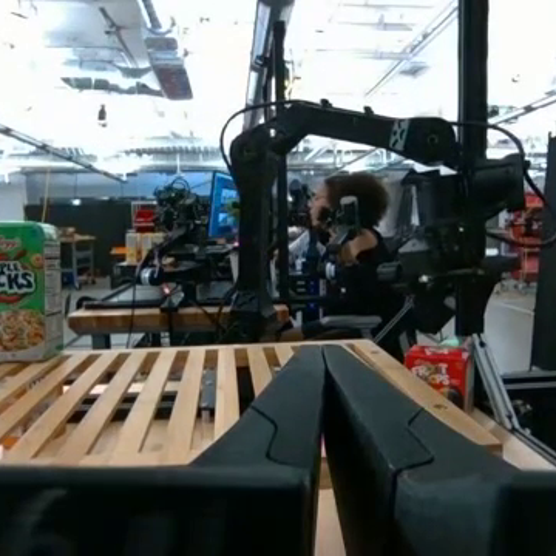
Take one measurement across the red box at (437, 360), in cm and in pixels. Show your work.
True size ≈ 7.8 cm
Edge pixels: (417, 346), (471, 385)
Size in the image = √((471 − 417)² + (385 − 346)²) = 67 px
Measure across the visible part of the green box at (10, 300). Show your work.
True size ≈ 10.6 cm
Edge pixels: (7, 223), (13, 360)
Size in the image = √((13 − 7)² + (360 − 223)²) = 137 px
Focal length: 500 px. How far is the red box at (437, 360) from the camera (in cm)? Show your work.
Depth = focal length × true size ÷ size in the image = 500 × 7.8 ÷ 67 = 58.2 cm
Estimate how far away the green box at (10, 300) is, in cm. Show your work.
Depth = focal length × true size ÷ size in the image = 500 × 10.6 ÷ 137 = 38.7 cm
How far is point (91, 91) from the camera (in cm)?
492.1
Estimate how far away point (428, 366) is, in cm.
62.8
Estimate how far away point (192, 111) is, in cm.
504.3
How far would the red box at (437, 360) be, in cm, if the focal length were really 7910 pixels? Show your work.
Depth = focal length × true size ÷ size in the image = 7910 × 7.8 ÷ 67 = 920.9 cm
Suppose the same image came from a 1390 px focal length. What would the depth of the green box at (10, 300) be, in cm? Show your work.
Depth = focal length × true size ÷ size in the image = 1390 × 10.6 ÷ 137 = 107.5 cm
